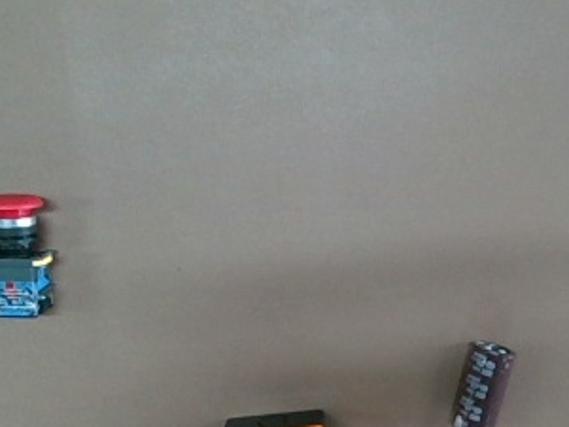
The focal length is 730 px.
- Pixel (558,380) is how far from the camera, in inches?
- It's about 19.5 in away.
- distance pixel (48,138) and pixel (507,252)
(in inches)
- Estimated: 12.4 in.
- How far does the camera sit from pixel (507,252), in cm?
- Pixel (507,252) sits about 48.9 cm away.
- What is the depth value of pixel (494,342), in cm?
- That's 49.6 cm.
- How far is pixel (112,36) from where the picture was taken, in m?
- 0.494 m, roughly.
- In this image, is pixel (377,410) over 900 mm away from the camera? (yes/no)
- No.
